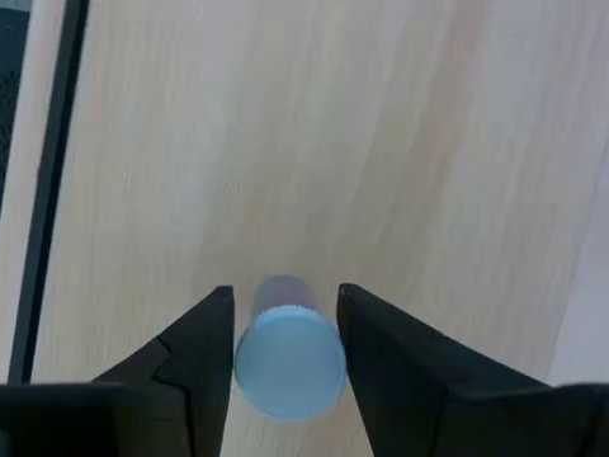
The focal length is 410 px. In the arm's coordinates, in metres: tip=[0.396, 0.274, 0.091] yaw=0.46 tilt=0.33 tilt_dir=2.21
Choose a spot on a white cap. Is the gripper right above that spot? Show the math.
White cap: pixel (289, 357)
Going straight down, the gripper lands at: (285, 304)
Gap right in the picture ~ 0.000 m
Gap up in the picture ~ -0.009 m
Picture right, in the arm's axes = (cos(yaw), sin(yaw)) = (cos(0.46), sin(0.46)) = (0.896, 0.444)
Picture up, in the arm's axes = (-sin(yaw), cos(yaw)) = (-0.444, 0.896)
Move = gap right * picture right + gap up * picture up = 0.000 * (0.896, 0.444) + (-0.009) * (-0.444, 0.896) = (0.004, -0.008) m
Target = tip + move = (0.396, 0.274) + (0.004, -0.008) = (0.400, 0.266) m
Distance to move = sqrt(0.004**2 + (-0.008)**2) = 0.009 m
Lined up (within 0.02 m)? 0.009 < 0.02, so yes
